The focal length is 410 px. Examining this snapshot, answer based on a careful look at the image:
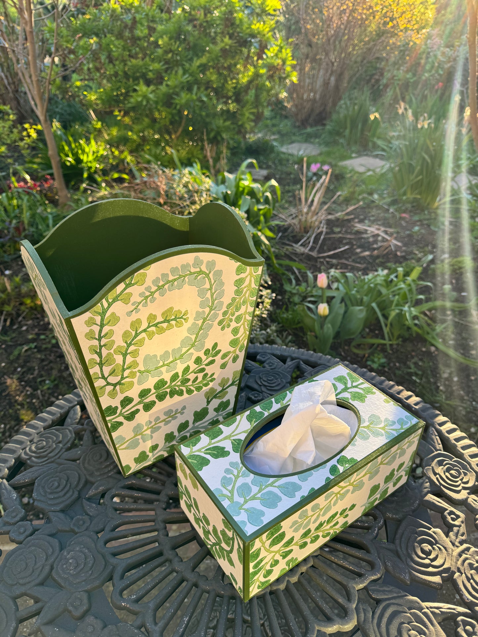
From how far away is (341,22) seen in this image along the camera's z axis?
5.00 meters

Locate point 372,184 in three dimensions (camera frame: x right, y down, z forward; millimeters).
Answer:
(1080, -1080, 3340)

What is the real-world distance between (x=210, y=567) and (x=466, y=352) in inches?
54.9

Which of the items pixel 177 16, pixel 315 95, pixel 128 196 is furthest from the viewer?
pixel 315 95

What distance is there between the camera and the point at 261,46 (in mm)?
3143

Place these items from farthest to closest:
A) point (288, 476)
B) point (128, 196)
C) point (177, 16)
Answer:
point (177, 16) → point (128, 196) → point (288, 476)

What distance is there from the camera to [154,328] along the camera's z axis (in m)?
0.82

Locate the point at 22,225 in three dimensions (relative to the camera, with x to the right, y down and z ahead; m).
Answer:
(-1.30, -0.55, 2.48)

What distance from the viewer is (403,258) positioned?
2480mm

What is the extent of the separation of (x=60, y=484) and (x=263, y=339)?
3.65 feet

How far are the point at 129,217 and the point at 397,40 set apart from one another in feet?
19.4

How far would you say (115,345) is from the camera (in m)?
0.79

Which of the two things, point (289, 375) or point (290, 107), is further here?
point (290, 107)

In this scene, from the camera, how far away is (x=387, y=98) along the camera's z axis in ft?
16.5

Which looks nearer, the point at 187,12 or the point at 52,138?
the point at 52,138

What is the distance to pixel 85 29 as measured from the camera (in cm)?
290

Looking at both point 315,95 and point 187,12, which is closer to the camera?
point 187,12

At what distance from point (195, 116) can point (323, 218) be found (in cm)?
126

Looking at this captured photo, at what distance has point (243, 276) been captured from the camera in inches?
36.0

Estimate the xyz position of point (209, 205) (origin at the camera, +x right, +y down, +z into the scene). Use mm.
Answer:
(-71, -275, 1009)

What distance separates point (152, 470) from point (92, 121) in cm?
329

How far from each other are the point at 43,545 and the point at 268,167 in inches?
144

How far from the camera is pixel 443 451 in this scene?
1.07 meters
